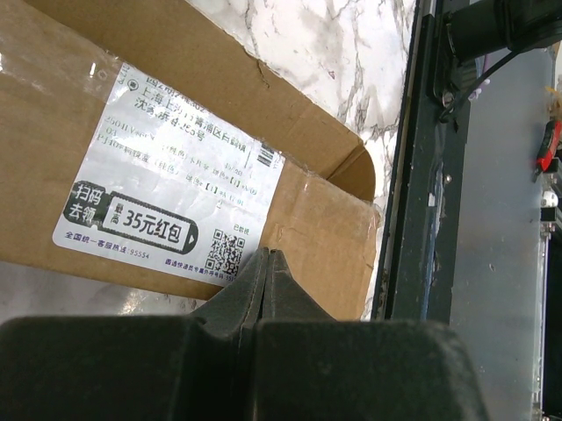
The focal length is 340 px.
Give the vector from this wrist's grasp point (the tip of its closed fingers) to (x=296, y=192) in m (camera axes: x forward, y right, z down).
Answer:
(0.013, 0.012, -0.029)

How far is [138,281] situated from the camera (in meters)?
0.116

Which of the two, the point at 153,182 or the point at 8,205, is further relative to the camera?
the point at 153,182

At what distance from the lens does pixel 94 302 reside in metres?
0.171

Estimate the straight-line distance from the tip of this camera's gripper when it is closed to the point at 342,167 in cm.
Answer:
9.1

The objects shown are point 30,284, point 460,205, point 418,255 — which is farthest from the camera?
point 460,205

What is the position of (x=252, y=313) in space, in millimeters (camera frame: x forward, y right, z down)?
(82, -7, 24)

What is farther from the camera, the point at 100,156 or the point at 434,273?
the point at 434,273

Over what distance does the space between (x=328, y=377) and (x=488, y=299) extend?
0.581 metres

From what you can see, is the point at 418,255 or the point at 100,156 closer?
the point at 100,156

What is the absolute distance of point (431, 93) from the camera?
0.408 meters

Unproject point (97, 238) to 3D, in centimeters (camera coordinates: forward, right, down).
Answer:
(10.7, -5.8, 0.7)

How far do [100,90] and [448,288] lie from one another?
43.0 centimetres

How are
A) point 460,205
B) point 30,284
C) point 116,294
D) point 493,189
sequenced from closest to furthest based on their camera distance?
point 30,284 < point 116,294 < point 460,205 < point 493,189

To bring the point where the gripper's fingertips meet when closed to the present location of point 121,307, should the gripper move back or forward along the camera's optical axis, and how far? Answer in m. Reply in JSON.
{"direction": "forward", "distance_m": 0.030}

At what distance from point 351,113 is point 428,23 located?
0.209 meters

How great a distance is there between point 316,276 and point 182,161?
0.087 m

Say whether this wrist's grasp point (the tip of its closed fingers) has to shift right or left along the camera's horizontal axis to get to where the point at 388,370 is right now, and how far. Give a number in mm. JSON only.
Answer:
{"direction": "right", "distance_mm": 16}

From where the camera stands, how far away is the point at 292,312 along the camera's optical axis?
0.269ft

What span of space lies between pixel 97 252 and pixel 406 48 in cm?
39.2

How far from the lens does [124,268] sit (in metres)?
0.113

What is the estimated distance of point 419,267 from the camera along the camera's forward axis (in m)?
0.383

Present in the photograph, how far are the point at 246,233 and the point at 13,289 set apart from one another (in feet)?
0.351

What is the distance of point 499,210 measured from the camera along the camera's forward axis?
0.556 meters

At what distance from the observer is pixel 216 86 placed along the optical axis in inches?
6.89

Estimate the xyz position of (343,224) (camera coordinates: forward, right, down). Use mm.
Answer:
(184, 32, 5)

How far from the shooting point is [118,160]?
0.366 feet
